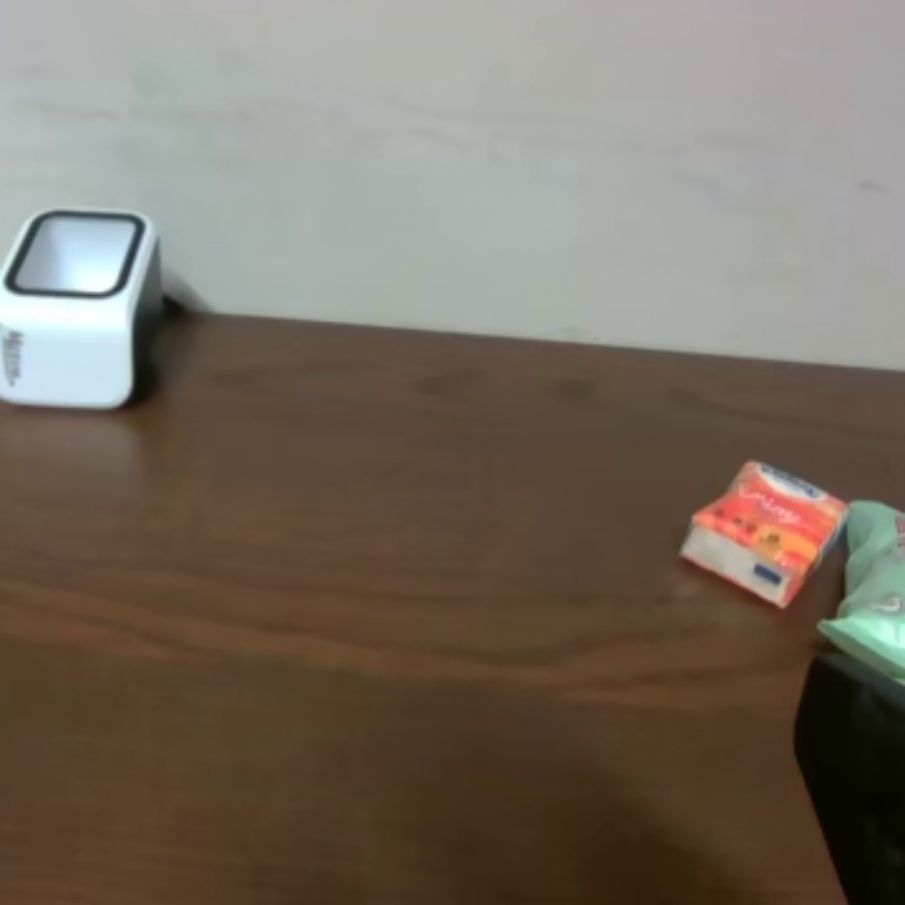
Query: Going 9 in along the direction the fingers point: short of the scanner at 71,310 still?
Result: Yes.
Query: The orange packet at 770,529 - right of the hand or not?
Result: Yes.
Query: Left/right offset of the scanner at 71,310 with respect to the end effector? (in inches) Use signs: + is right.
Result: -6.5
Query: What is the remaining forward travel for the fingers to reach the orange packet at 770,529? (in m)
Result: 0.260
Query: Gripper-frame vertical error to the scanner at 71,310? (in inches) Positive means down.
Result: 1.8
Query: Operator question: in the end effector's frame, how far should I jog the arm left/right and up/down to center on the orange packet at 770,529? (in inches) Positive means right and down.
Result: (7.4, 4.8)
